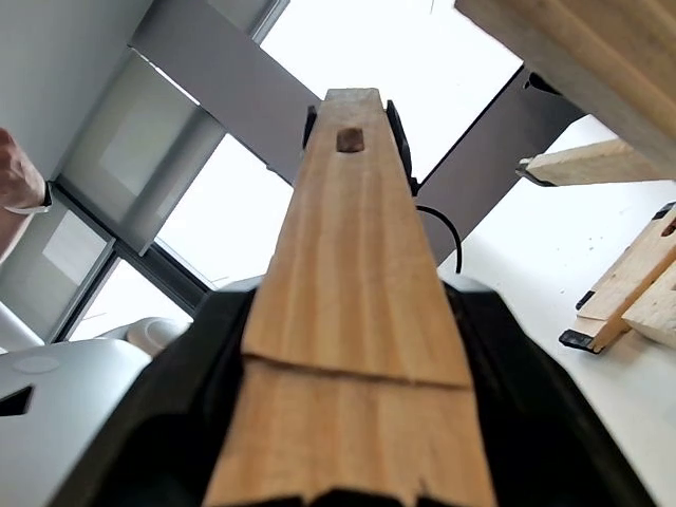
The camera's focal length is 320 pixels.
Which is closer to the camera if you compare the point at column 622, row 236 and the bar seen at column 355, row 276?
The bar seen at column 355, row 276.
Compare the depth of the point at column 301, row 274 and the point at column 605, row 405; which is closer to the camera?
The point at column 301, row 274.
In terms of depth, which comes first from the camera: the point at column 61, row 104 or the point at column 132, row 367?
The point at column 132, row 367.
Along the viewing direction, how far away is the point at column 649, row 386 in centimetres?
20.4 centimetres.
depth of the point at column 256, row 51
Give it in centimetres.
167.9 centimetres.
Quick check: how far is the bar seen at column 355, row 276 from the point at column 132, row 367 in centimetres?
20.2 centimetres.
